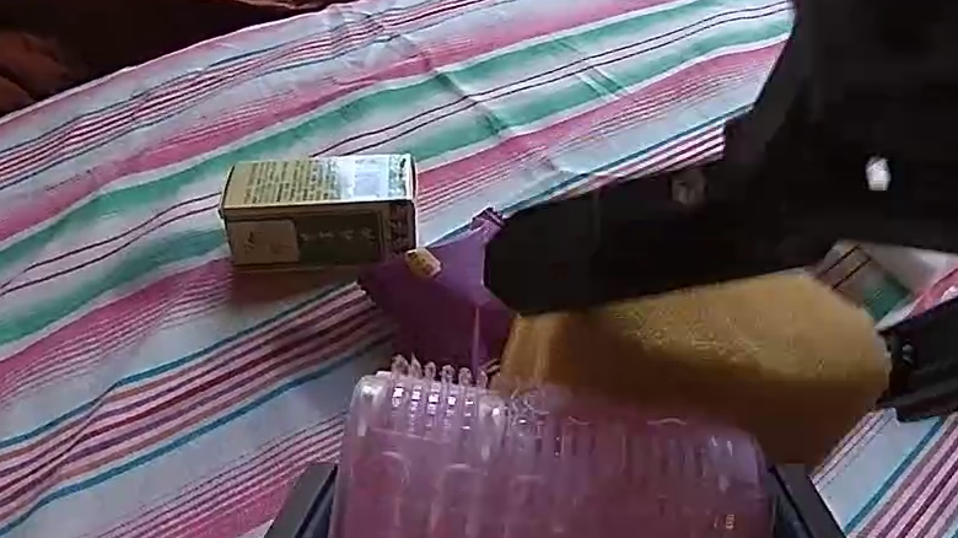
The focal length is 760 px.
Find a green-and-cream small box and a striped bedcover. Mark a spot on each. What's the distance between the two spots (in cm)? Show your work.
Green-and-cream small box: pixel (299, 209), depth ≈ 25.6 cm
Striped bedcover: pixel (26, 381), depth ≈ 21.7 cm
Offset in the image plane ≈ 11.3 cm
Depth offset = 25.6 - 21.7 = 3.9 cm
Total distance = √(offset in the image plane² + depth offset²) = √(11.3² + 3.9²) = 12.0 cm
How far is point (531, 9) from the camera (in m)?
0.44
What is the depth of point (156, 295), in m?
0.26
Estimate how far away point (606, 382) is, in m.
0.12
